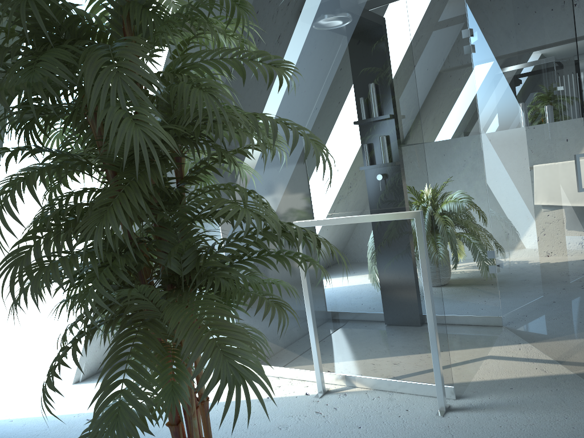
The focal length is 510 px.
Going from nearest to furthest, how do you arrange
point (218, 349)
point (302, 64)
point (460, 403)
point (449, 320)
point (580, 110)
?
point (218, 349), point (580, 110), point (460, 403), point (302, 64), point (449, 320)

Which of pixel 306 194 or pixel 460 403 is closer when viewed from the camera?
pixel 460 403

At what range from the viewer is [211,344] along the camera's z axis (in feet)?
3.35

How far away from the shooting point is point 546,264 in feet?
7.94

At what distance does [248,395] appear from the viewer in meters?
1.01

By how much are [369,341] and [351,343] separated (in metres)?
0.11

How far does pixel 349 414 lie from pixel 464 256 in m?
1.36

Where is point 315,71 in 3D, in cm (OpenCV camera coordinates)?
(11, -69, 238)

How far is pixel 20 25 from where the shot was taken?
120cm

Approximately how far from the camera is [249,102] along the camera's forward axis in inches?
103

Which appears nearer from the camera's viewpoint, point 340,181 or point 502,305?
point 340,181

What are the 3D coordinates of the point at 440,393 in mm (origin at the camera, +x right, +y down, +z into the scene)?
(626, 737, 2131)

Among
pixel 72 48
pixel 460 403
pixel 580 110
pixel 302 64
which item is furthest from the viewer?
pixel 302 64

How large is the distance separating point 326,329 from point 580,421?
1.14 m

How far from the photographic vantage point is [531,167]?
2.43 meters

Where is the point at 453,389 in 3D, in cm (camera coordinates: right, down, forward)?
(71, 75, 223)

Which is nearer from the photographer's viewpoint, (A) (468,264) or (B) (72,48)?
(B) (72,48)

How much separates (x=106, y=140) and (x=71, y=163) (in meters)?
0.10

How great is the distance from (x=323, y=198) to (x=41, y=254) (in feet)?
5.05

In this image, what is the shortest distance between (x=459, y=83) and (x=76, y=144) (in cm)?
227

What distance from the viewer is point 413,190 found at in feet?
7.22

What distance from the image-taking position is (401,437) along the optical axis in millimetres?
1993

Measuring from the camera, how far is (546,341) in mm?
2534
